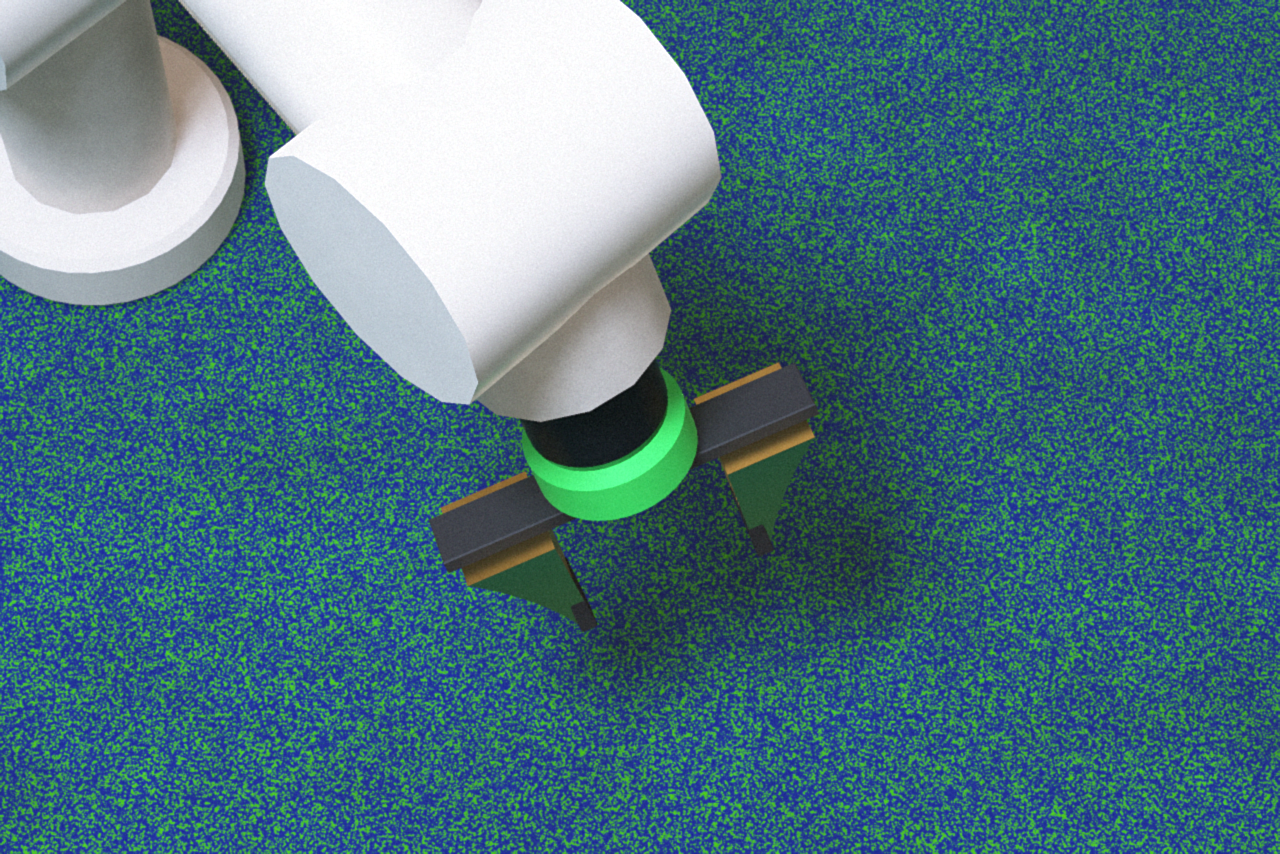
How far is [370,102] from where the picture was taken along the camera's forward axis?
829mm

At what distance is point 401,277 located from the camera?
821 mm

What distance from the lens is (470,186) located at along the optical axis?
2.663 feet

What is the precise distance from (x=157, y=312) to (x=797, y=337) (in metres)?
0.265

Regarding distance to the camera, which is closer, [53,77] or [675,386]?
[675,386]

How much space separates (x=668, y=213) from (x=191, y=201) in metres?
0.387

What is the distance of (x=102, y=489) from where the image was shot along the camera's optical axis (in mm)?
1169

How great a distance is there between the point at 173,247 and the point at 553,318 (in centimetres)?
38.3

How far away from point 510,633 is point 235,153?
23.3 cm

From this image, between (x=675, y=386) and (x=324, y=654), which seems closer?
(x=675, y=386)

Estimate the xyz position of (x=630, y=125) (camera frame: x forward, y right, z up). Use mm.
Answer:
(830, -3, 86)

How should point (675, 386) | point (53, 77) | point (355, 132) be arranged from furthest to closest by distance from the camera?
point (53, 77) → point (675, 386) → point (355, 132)

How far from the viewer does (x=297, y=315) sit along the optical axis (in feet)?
3.958

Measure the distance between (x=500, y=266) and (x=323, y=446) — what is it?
37.8 centimetres

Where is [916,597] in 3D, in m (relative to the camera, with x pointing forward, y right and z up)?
(1.158, 0.110, -0.068)

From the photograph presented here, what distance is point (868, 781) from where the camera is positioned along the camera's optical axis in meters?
1.122

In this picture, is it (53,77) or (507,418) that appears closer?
(53,77)

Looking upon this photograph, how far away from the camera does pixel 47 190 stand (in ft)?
3.852

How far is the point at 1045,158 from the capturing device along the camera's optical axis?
125.1 cm

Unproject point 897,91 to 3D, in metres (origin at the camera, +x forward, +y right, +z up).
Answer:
(1.264, 0.112, 0.146)

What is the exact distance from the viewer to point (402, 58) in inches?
32.73

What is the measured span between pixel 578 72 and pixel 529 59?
0.57 inches

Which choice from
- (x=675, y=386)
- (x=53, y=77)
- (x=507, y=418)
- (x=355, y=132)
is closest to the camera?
(x=355, y=132)
